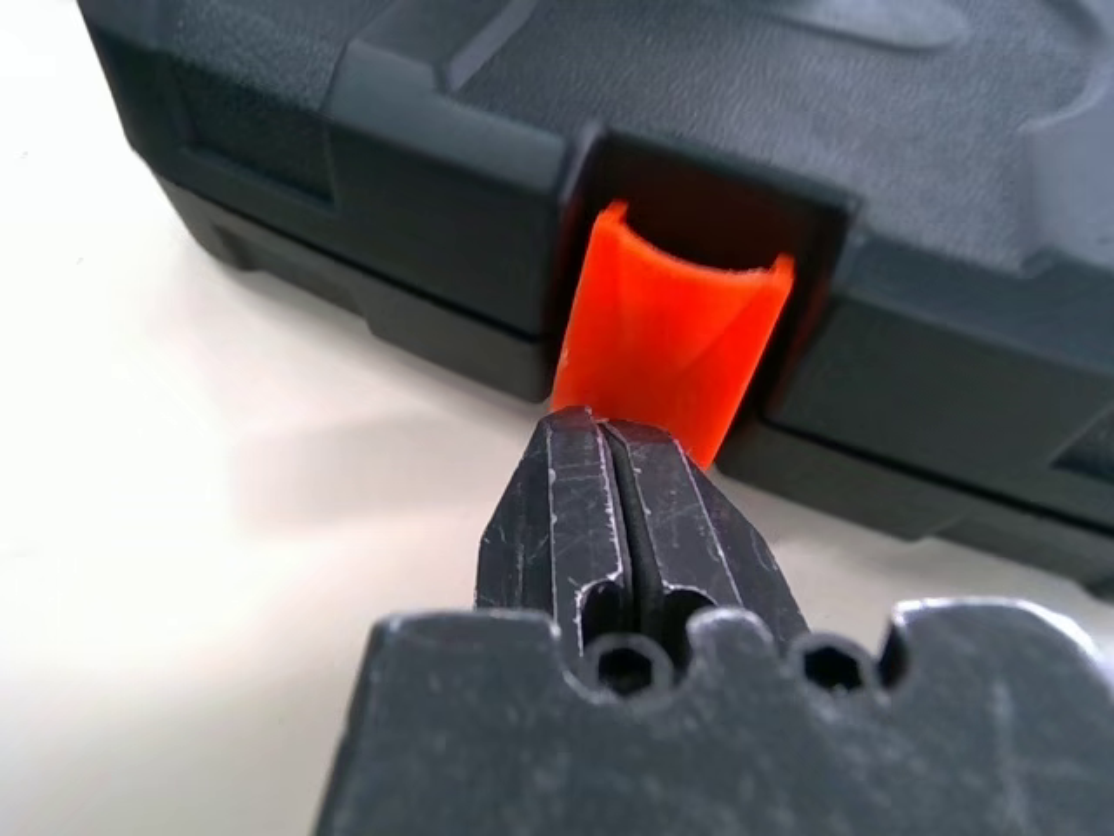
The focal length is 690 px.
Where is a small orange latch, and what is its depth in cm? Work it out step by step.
Position in the image: (667, 335)
Edges: (572, 306), (756, 365)
Size in pixels = √((756 − 572)² + (365 − 306)²) = 193 px
Actual size ≈ 2.8 cm
Depth = focal length × actual size / size in pixels = 690 × 2.8 / 193 = 10.0 cm
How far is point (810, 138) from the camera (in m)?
0.092
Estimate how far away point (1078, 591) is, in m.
0.127
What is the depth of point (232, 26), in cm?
10.0
